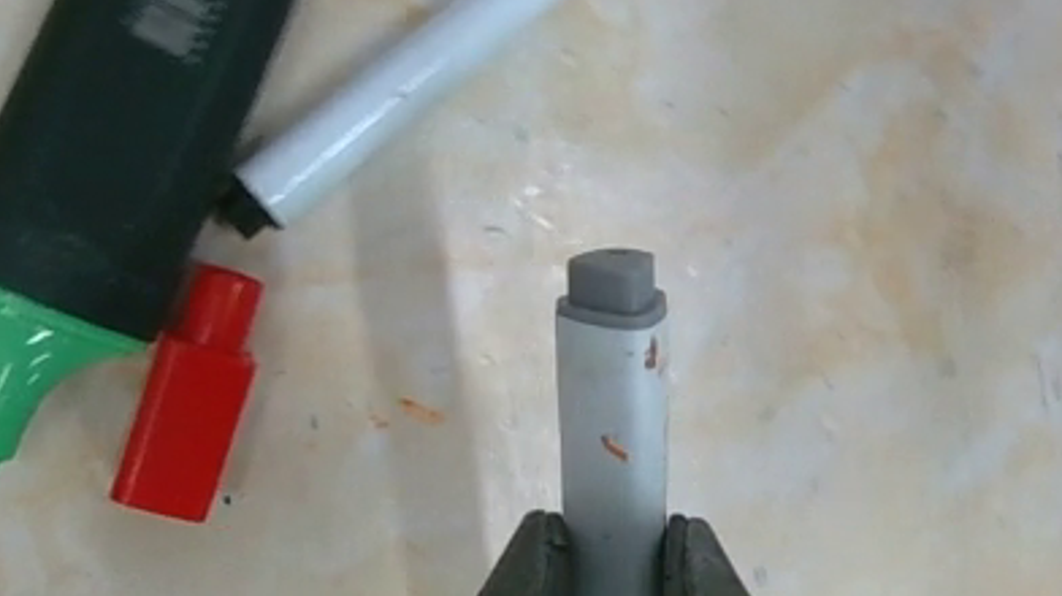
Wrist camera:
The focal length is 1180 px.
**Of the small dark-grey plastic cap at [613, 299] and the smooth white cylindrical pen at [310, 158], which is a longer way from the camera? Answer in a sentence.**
Of the small dark-grey plastic cap at [613, 299] and the smooth white cylindrical pen at [310, 158], the more remote from the camera is the smooth white cylindrical pen.

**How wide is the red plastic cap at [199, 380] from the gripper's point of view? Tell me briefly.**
Measured across, the red plastic cap at [199, 380] comes to 0.012m.

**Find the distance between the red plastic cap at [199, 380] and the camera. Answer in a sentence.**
The z-distance from the camera to the red plastic cap at [199, 380] is 0.155m.

